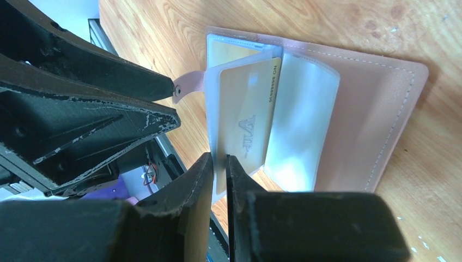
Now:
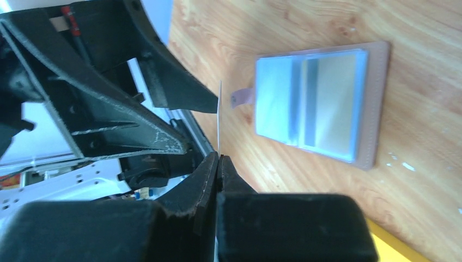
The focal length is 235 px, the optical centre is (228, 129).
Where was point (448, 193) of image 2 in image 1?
out of view
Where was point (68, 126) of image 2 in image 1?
moved
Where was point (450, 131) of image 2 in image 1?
out of view
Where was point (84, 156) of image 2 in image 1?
moved
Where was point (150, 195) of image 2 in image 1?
[97, 196]
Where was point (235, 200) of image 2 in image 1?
on the gripper
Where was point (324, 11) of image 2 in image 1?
out of view
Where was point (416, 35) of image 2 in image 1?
out of view
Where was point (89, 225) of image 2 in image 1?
on the gripper
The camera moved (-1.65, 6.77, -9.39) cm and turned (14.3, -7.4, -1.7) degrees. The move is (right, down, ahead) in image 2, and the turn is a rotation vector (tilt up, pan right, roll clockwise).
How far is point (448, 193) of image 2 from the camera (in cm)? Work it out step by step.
Match in image 1: out of view, so can't triangulate
Depth: about 15.7 cm
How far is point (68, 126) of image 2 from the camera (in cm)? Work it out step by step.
Match in image 1: it moved, so can't triangulate
Depth: about 15.7 cm
